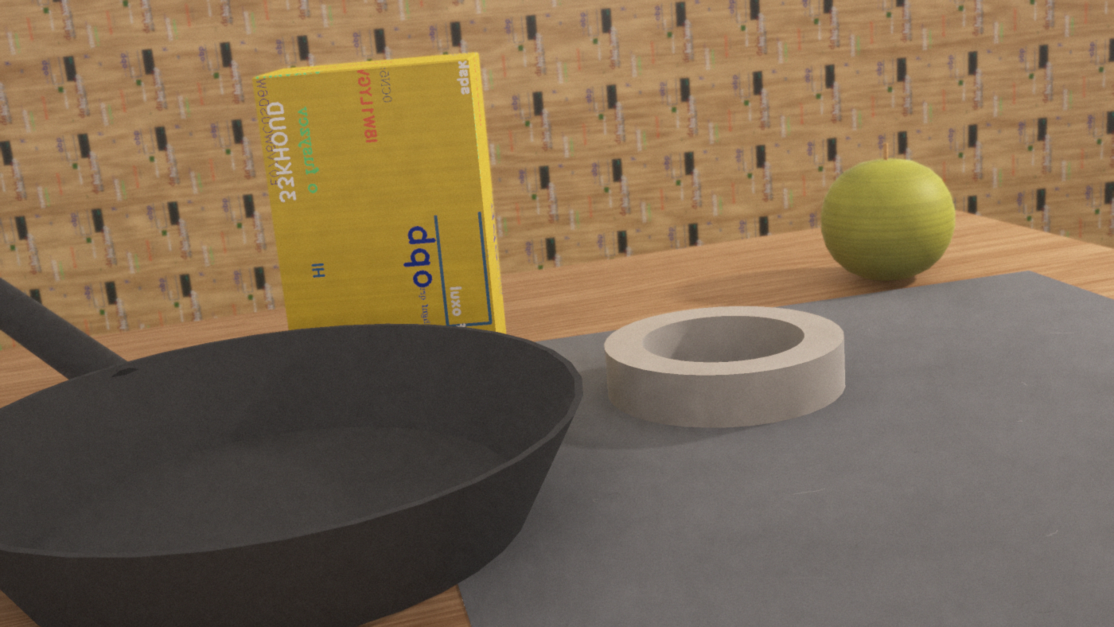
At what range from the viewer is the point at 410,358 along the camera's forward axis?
562 mm

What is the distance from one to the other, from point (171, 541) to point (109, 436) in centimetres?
9.2

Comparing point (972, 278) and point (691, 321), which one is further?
point (972, 278)

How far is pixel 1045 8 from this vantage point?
12.050 feet

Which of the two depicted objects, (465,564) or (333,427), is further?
(333,427)

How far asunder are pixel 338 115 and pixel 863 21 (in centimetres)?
331.7

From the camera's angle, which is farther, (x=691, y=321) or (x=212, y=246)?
(x=212, y=246)

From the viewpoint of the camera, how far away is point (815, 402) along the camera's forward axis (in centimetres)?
54.1

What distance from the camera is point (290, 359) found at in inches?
22.46

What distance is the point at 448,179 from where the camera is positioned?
580mm

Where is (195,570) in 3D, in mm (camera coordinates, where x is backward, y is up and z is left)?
(-352, -74, 104)

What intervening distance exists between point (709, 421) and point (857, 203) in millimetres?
242

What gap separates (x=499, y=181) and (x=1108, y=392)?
10.460 feet

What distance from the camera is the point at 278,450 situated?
539 mm

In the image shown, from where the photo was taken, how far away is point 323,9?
3.50 metres

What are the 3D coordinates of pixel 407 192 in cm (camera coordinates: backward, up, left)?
(-58.2, 5.7, 7.1)

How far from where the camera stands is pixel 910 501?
444 mm
